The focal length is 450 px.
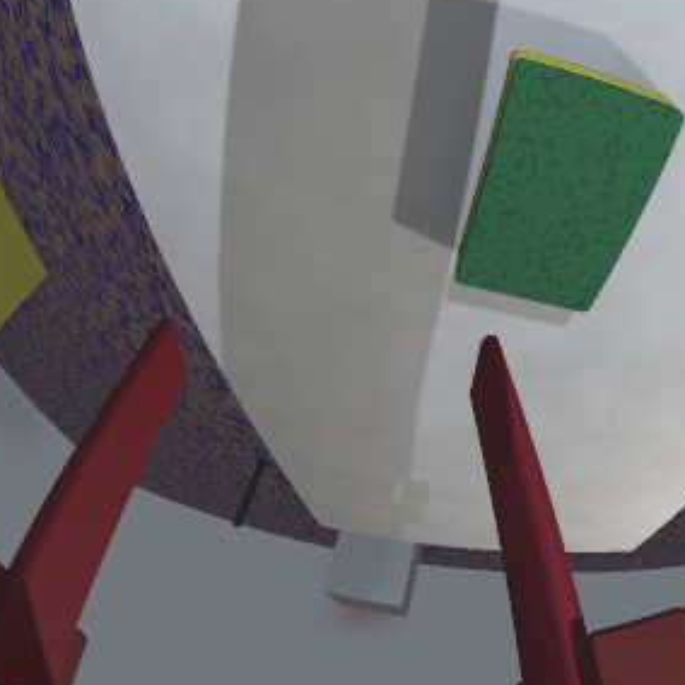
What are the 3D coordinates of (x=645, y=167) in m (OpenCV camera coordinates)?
(0.124, -0.066, 0.143)

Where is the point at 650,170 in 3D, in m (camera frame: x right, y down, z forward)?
(0.126, -0.065, 0.143)

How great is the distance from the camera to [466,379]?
1.032ft

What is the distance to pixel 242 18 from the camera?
0.164m

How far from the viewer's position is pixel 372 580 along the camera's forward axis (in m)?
2.008

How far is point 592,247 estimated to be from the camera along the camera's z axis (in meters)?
0.179

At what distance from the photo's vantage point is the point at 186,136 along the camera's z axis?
22.2 cm

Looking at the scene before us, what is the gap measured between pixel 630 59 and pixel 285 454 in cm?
48.1

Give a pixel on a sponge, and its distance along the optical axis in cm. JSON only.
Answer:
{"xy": [563, 179], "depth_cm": 16.0}

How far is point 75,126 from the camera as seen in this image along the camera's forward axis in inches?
49.73

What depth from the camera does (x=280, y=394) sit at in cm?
40.0

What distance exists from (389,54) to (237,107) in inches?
3.31

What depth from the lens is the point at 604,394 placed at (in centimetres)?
29.1
